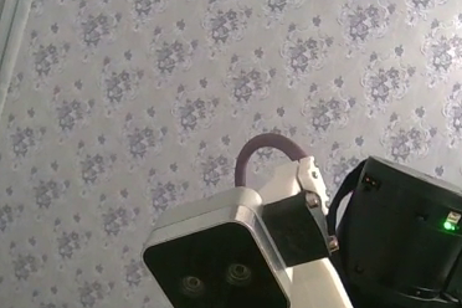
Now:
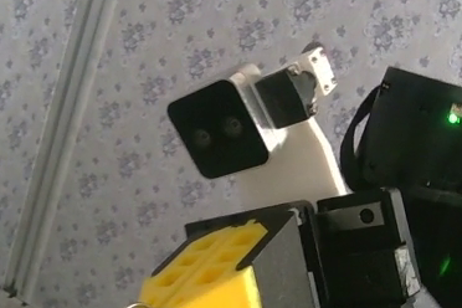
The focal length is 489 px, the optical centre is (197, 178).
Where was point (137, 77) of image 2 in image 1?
[51, 101]
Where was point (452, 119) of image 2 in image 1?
moved
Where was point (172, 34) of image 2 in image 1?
[87, 56]
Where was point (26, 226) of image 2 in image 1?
out of view
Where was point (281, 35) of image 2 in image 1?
[200, 57]
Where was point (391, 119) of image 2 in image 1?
moved
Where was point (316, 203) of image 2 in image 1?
moved
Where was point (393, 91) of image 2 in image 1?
moved
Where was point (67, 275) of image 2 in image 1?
out of view
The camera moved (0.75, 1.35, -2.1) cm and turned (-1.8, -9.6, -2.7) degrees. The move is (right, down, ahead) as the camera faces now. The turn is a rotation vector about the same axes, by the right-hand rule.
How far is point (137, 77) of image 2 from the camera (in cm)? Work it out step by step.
Match in image 1: (51, 101)
Lens distortion: small
With the camera's turn undone = (51, 101) rotated by (1.8, 9.6, 2.7) degrees = (140, 83)
Parallax in y = 83 - 77 = 6 px, too small to triangulate
Depth ~ 77.1 cm
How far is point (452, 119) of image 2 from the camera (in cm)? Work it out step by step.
Match in image 1: it moved, so can't triangulate
Depth ~ 23.9 cm
